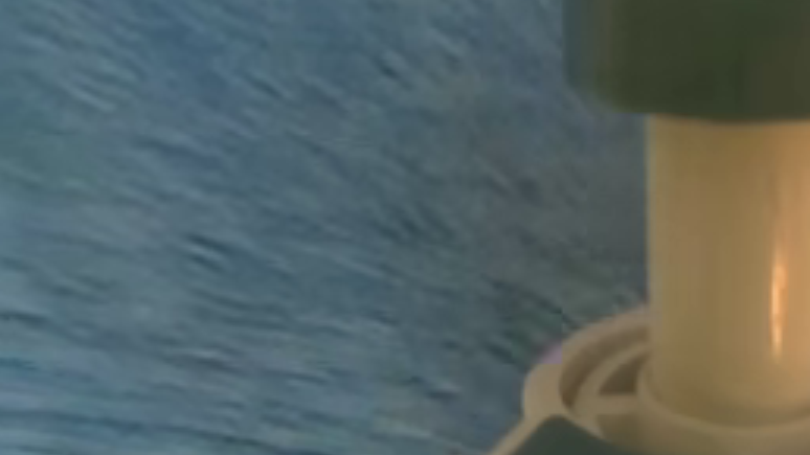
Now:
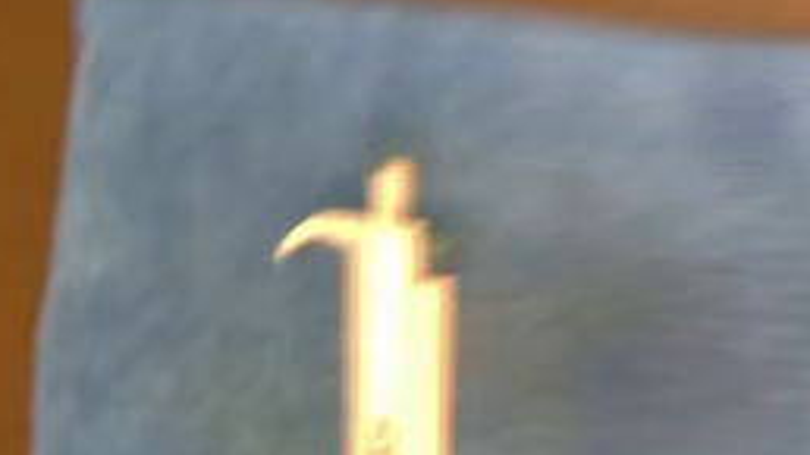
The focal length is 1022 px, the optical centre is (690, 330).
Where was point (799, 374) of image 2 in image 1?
out of view
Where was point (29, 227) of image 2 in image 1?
out of view
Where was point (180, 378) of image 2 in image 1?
out of view
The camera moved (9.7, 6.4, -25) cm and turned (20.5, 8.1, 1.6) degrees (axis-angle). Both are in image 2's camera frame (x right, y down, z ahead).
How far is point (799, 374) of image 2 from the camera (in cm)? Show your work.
Same point in image 1: out of view, so can't triangulate
Depth ~ 35.8 cm
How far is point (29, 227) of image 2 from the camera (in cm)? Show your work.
Same point in image 1: out of view, so can't triangulate
Depth ~ 36.4 cm
